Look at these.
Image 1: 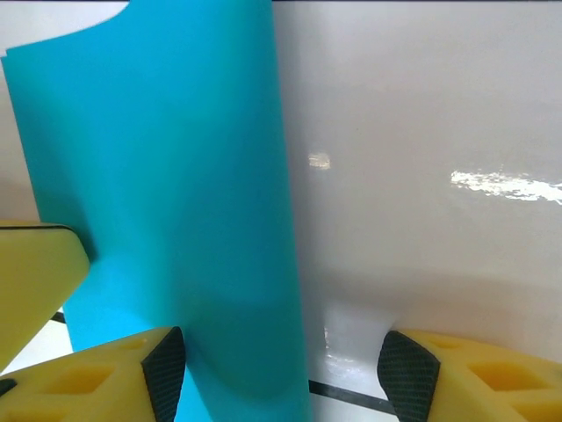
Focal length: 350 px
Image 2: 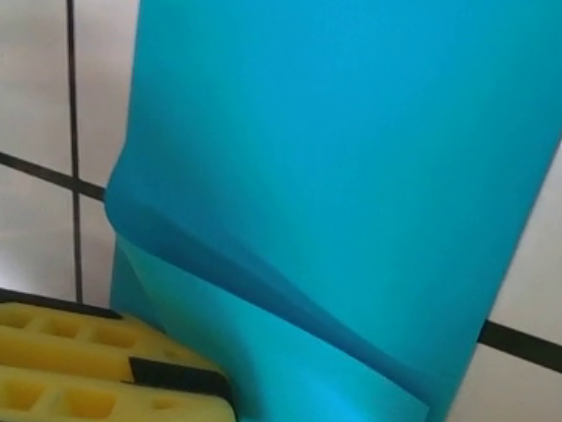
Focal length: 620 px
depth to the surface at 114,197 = 15.6 centimetres
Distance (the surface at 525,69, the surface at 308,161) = 4.0 centimetres
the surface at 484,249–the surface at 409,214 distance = 1.3 centimetres
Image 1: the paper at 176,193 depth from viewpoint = 8.6 centimetres
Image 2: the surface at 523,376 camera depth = 8.8 centimetres
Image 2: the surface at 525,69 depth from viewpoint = 8.3 centimetres
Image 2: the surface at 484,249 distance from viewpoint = 9.0 centimetres
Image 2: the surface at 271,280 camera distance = 12.1 centimetres
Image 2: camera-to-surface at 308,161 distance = 11.1 centimetres
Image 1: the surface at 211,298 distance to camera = 9.0 centimetres
